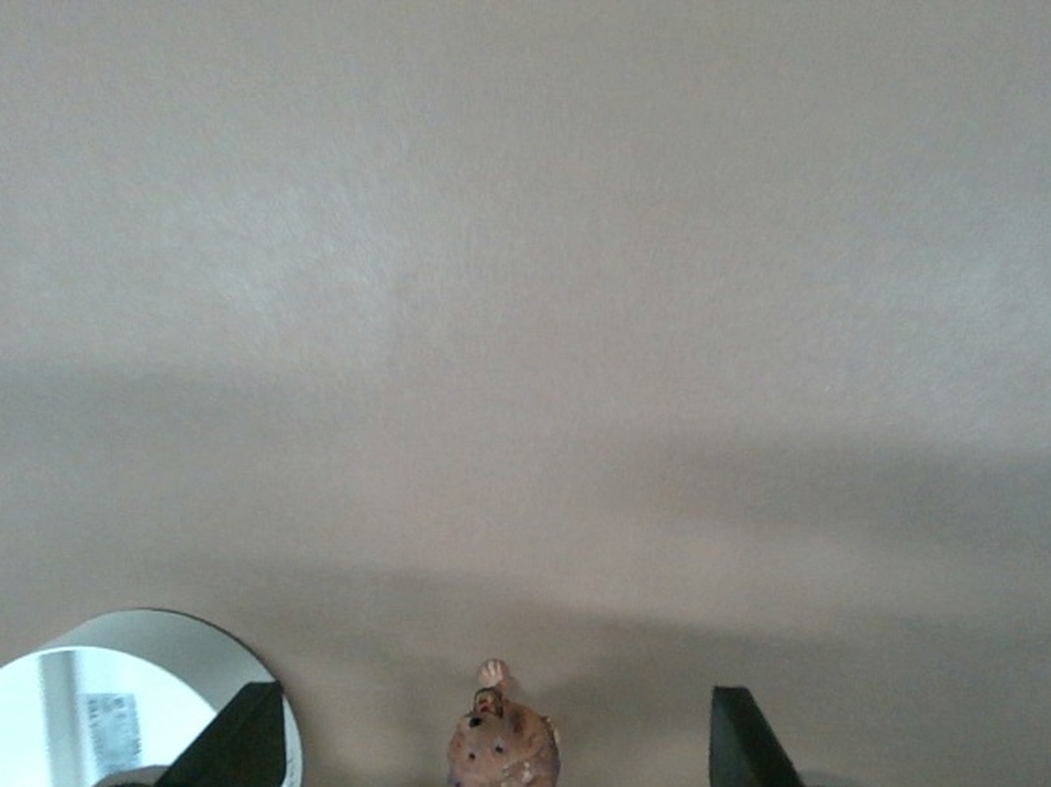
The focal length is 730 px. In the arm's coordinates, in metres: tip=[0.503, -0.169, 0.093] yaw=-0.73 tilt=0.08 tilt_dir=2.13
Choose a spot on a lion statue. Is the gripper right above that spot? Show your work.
Lion statue: at (498, 771)
Going straight down, the gripper lands at: (536, 609)
Gap right in the image ≈ -0.005 m
Gap up in the image ≈ -0.026 m
Image right, in the arm's axes = (cos(yaw), sin(yaw)) = (cos(-0.73), sin(-0.73)) = (0.745, -0.667)
Image up, in the arm's axes = (-sin(yaw), cos(yaw)) = (0.667, 0.745)
Move = gap right · image right + gap up · image up = -0.005 · (0.745, -0.667) + (-0.026) · (0.667, 0.745) = (-0.021, -0.016) m
New position = tip + move = (0.503, -0.169) + (-0.021, -0.016) = (0.482, -0.185) m
Length of the move = √((-0.021)² + (-0.016)²) = 0.026 m
Lined up (within 0.02 m)? 0.026 ≥ 0.02, so no
